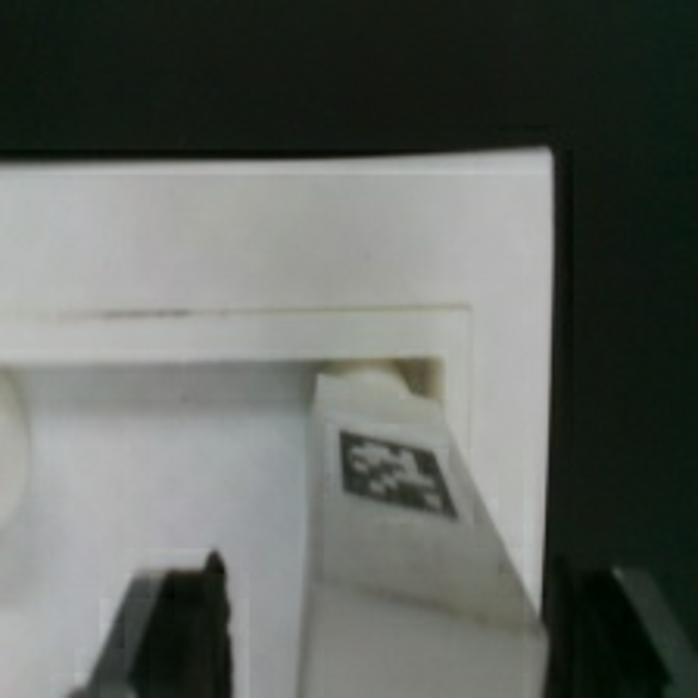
Q: Give the depth of the surface at (26, 481) relative to the camera. Answer in meters. Roughly is fine.
A: 0.15 m
Q: Give the depth of the surface at (42, 481) relative to the camera. Answer in meters. Roughly is fine.
A: 0.15 m
Q: Give the depth of the surface at (606, 338) relative to the camera. Answer in meters. Roughly is fine.
A: 0.16 m
Q: Give the depth of the surface at (444, 512) relative to the camera. Answer in meters. Roughly is fine.
A: 0.08 m
Q: Give the depth of the surface at (447, 634) relative to the camera. Answer in meters. Roughly is fine.
A: 0.06 m
Q: Give the depth of the surface at (29, 618) relative to the camera. Answer in meters. Roughly is fine.
A: 0.15 m
Q: How far into the scene is the surface at (35, 509), counting from the camera in meters? Roughly is fine.
A: 0.15 m
